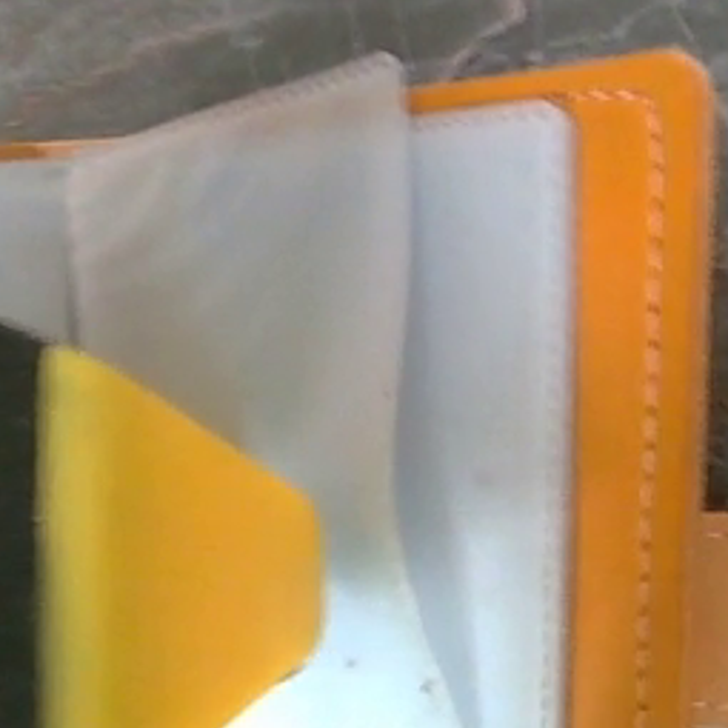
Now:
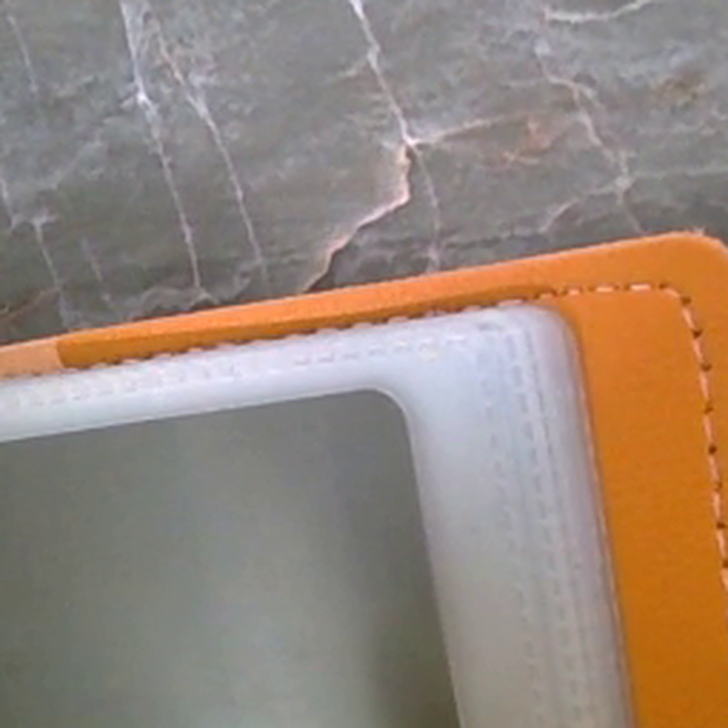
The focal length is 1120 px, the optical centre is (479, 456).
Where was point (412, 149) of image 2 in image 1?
out of view
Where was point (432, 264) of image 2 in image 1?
[534, 64]
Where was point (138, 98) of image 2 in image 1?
out of view
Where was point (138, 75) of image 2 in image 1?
out of view
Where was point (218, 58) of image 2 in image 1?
out of view
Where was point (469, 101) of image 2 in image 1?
out of view
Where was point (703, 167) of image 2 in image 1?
out of view
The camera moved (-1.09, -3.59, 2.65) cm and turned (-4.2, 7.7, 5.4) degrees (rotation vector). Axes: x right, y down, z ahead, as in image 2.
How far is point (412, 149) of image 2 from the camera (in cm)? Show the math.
In image 1: out of view, so can't triangulate
Depth by eye ≈ 9.2 cm
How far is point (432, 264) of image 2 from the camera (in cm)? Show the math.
In image 1: (534, 64)
Lens distortion: small
With the camera's turn undone = (534, 64) rotated by (4.2, -7.7, -5.4) degrees = (340, -29)
Shift in y = -29 - 264 = -293 px
Pixels from centre = -29 - 456 = -485 px
Depth = (focal length · move down - pixels from centre · move ahead) / shift = (1120 · (-3.59) - (-485) · 2.65) / (-293) = (-4020.8 - (-1285.25)) / (-293) = -2735.55 / (-293) = 9.3 cm
